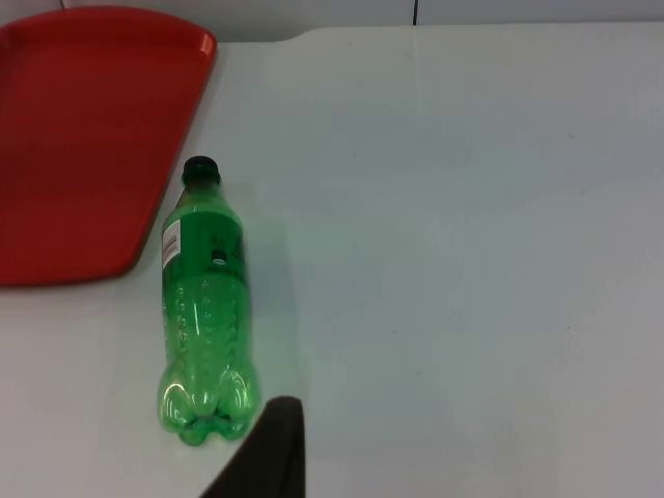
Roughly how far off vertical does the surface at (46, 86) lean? 89 degrees
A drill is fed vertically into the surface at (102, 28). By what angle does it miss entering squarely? 56 degrees
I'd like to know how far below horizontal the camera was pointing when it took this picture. 49 degrees
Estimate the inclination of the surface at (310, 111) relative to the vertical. 90 degrees
